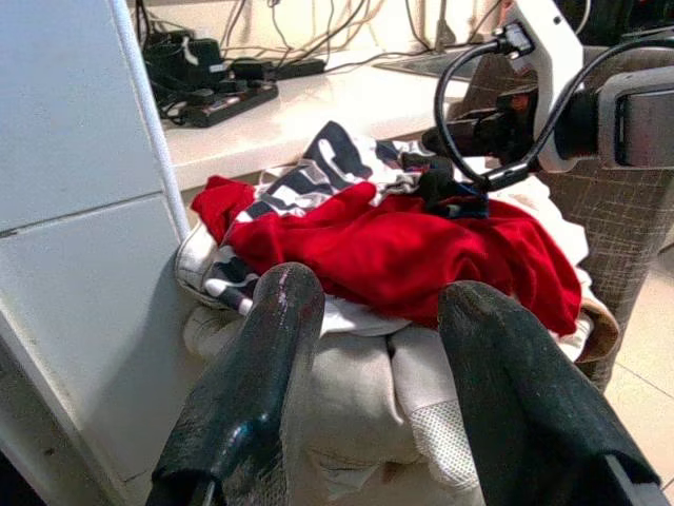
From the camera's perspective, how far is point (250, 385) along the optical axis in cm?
6.0

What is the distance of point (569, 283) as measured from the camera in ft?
1.110

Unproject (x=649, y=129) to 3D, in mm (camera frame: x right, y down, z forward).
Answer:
(172, -72, 235)

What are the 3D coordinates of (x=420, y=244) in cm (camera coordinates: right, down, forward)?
(5.1, -0.8, 27.1)

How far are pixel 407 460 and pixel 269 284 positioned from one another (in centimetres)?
22.1

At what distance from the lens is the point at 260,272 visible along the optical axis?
0.279 meters

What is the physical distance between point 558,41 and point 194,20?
82.7cm

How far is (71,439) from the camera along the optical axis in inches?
12.22

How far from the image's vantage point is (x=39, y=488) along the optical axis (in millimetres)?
313

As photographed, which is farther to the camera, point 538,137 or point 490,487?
point 538,137

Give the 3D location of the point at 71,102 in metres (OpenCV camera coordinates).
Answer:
(-0.155, -0.089, 0.241)

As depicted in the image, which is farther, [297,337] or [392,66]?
[392,66]

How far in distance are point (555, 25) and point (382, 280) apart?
19.3cm

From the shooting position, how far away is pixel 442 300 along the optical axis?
3.92 inches

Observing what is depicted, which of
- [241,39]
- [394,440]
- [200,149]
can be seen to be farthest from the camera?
[241,39]

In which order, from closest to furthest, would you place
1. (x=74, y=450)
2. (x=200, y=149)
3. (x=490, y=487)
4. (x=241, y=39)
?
(x=490, y=487)
(x=74, y=450)
(x=200, y=149)
(x=241, y=39)

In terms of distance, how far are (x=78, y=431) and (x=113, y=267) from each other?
134 millimetres

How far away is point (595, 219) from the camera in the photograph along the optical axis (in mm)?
461

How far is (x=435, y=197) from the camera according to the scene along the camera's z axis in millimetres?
361

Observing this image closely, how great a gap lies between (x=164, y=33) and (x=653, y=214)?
2.626 ft

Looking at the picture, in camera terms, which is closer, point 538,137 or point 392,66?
point 538,137

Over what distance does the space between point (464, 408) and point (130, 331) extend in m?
0.295

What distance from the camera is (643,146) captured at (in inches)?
9.41
